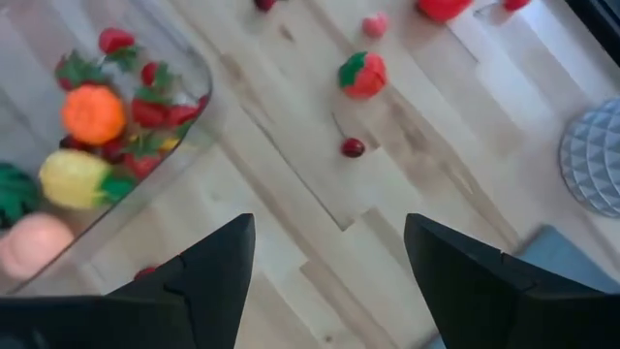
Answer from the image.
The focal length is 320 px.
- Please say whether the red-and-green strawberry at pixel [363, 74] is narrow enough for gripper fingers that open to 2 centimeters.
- no
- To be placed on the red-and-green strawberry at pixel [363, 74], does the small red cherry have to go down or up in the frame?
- up
